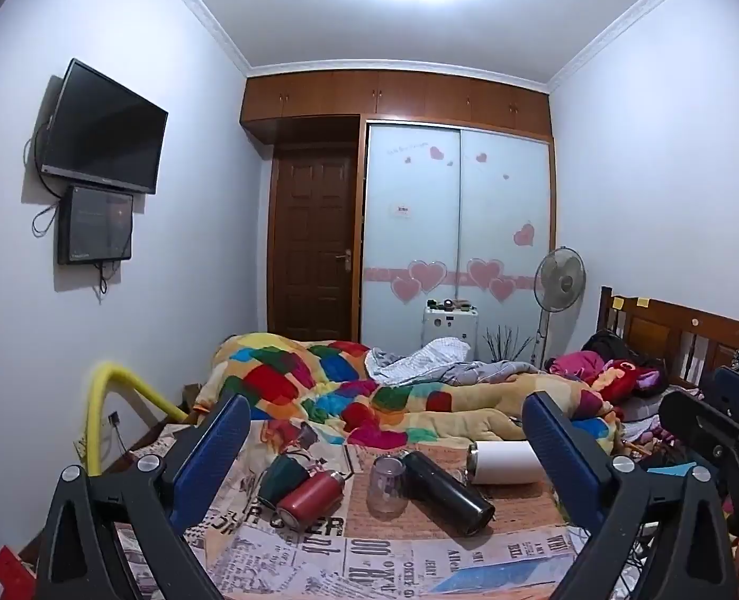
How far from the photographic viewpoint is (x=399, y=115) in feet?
7.286

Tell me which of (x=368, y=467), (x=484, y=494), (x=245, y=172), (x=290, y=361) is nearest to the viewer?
(x=484, y=494)

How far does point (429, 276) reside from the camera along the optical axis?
2.412 m

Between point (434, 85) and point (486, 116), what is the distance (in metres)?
0.488

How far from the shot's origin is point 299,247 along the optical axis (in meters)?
3.060

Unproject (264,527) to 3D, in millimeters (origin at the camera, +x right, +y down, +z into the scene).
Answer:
(-176, 368, 415)

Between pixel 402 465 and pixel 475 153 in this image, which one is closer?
pixel 402 465

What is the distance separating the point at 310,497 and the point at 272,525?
0.088 m

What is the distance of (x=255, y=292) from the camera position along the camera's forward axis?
10.047ft

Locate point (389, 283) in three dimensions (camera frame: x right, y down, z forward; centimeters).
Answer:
(14.8, -12.5, 243.9)

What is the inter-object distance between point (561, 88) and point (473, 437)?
265.5 centimetres

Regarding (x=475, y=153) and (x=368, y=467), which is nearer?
(x=368, y=467)

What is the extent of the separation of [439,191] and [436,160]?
25.6cm

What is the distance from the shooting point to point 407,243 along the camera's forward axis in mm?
2395

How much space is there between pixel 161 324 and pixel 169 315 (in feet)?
0.288

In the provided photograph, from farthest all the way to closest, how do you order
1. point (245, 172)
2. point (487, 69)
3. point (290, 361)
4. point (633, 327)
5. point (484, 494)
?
point (245, 172) → point (487, 69) → point (633, 327) → point (290, 361) → point (484, 494)

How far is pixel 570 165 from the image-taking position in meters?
1.958

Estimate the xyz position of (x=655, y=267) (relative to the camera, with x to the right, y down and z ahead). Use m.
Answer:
(1.399, -0.162, 1.136)

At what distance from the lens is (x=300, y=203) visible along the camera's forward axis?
9.860 feet

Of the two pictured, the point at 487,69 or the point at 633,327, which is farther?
the point at 487,69

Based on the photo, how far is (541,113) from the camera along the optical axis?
7.055ft

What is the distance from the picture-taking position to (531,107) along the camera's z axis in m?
2.148

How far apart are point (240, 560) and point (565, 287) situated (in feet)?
6.969
